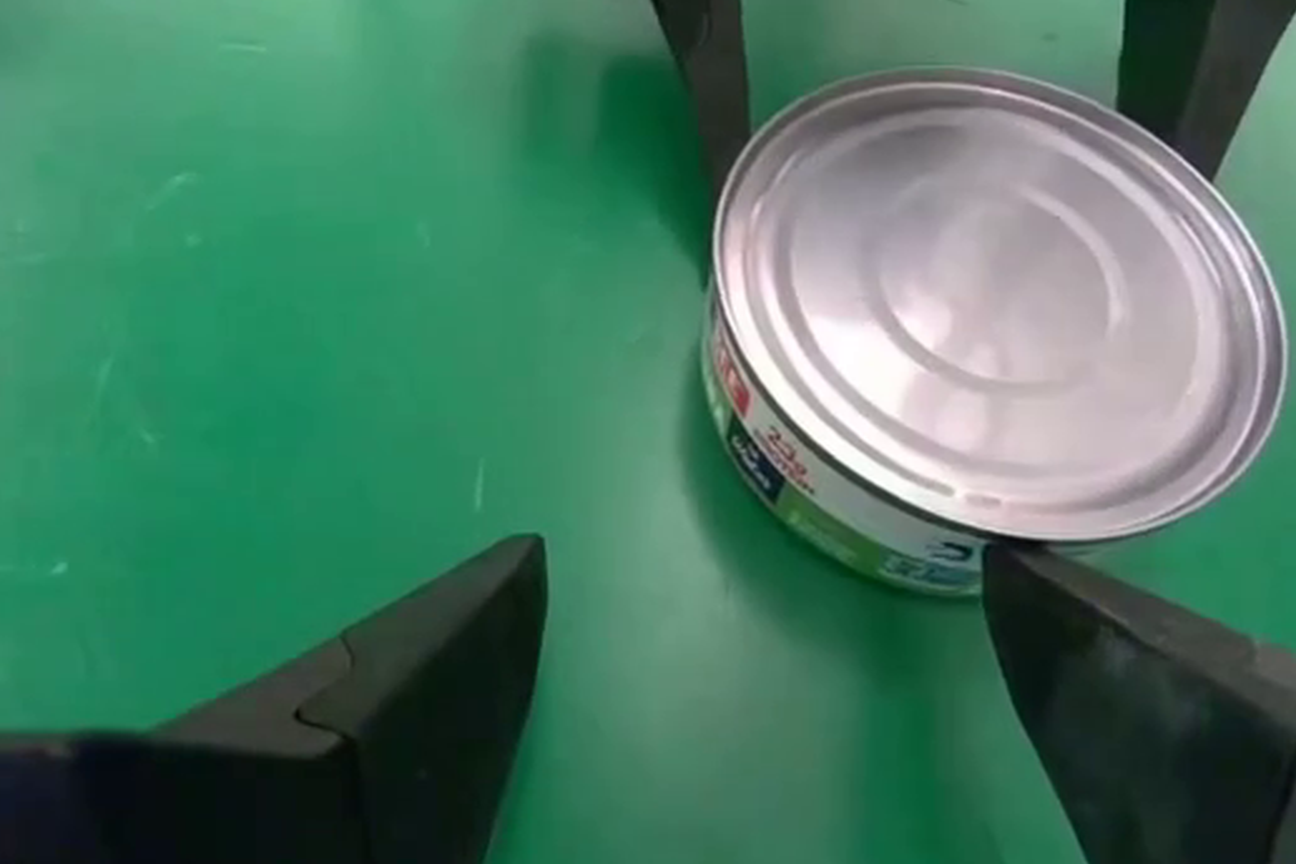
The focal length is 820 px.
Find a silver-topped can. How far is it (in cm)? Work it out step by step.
Location: (995, 335)
Edge pixels: (712, 405), (1236, 221)
Apparent size = √((1236 - 712)² + (405 - 221)²) = 555 px
Actual size ≈ 8.0 cm
Distance = focal length · actual size / apparent size = 820 · 8.0 / 555 = 11.8 cm
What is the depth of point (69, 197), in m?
0.148
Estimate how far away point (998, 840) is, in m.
0.115
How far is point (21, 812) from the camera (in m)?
0.033
